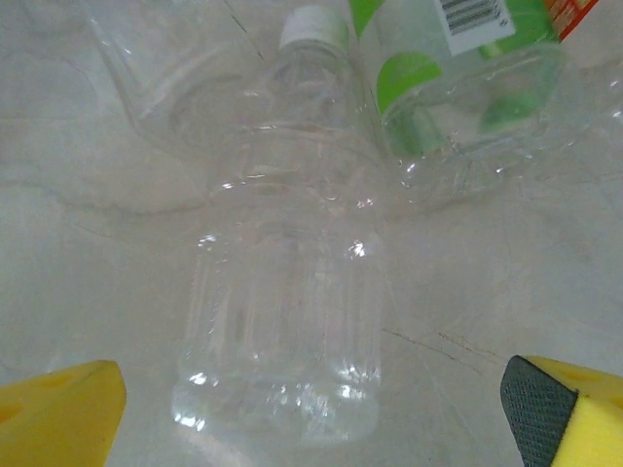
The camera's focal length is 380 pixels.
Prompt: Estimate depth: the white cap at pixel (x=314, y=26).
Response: 0.152 m

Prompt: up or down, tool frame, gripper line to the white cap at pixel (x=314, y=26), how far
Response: 0.080 m up

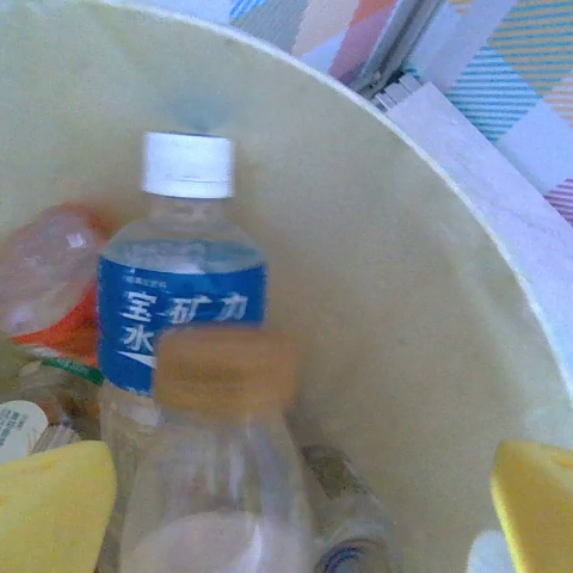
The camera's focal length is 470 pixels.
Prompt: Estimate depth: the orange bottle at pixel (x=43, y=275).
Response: 0.187 m

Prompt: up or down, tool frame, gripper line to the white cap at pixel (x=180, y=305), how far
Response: 0.002 m up

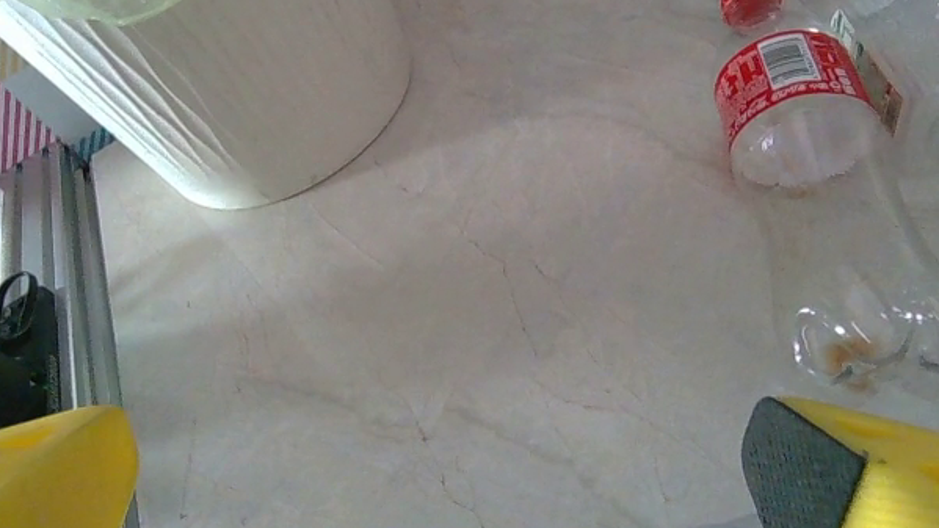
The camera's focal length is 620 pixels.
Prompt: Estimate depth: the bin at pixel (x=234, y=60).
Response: 0.343 m

